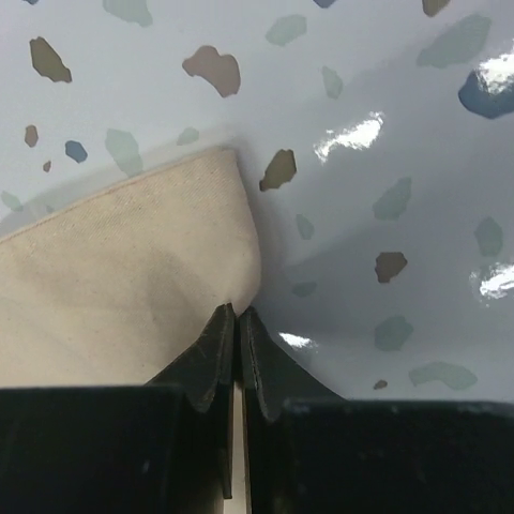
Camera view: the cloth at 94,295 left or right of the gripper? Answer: Should be left.
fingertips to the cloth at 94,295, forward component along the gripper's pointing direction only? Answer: Still 0.7 inches.
